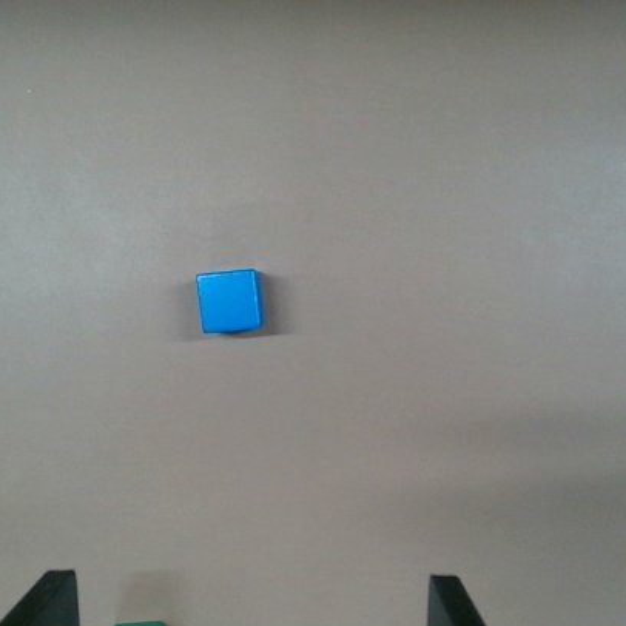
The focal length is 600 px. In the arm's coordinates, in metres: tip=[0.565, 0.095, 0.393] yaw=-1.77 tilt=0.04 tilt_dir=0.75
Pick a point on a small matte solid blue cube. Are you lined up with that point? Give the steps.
Small matte solid blue cube: pixel (230, 307)
Going straight down, the gripper lands at: (298, 398)
Error right in the picture ≈ -0.055 m
Error up in the picture ≈ 0.084 m
Picture right, in the arm's axes = (cos(yaw), sin(yaw)) = (cos(-1.77), sin(-1.77)) = (-0.198, -0.980)
Picture up, in the arm's axes = (-sin(yaw), cos(yaw)) = (0.980, -0.198)
Move = error right × picture right + error up × picture up = -0.055 × (-0.198, -0.980) + 0.084 × (0.980, -0.198) = (0.093, 0.037) m
New position = tip + move = (0.565, 0.095) + (0.093, 0.037) = (0.658, 0.132) m
Length of the move = √(0.093² + 0.037²) = 0.100 m
Lined up (within 0.02 m)? 0.100 ≥ 0.02, so no
